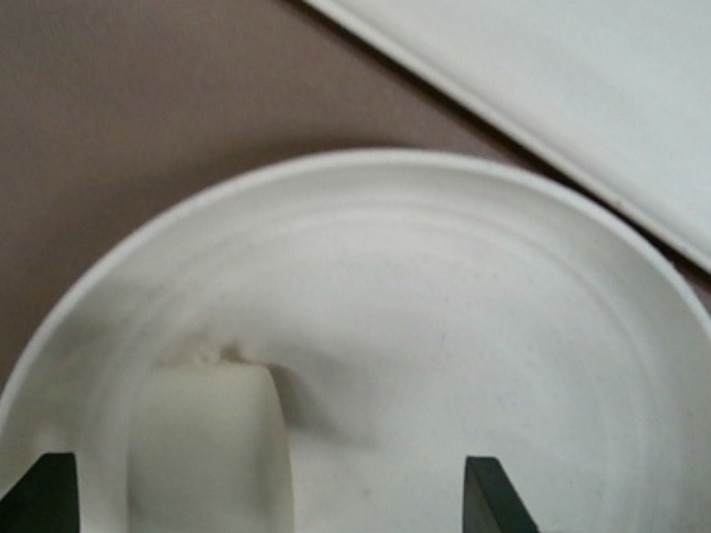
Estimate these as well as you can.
At what distance from the camera does the bun at (210, 493) appear, in inches?
5.7in.
What's the range from the camera to the surface at (126, 76), in inches?
6.2in.
I want to know how far the plate at (508, 325) is from the camera. Answer in inches.
7.2in.
Please tell me the depth of the surface at (171, 518) as seen from the camera. Answer in inches.
5.7in.
In terms of distance from the camera, does the surface at (88, 53) exceed the surface at (363, 366)?
No.
the surface at (329, 88) further than 8in from cam
No.
distance camera the surface at (483, 374)
Answer in inches.
7.3in.
I'd like the distance from the camera to the surface at (48, 425). Answer in inches.
6.4in.
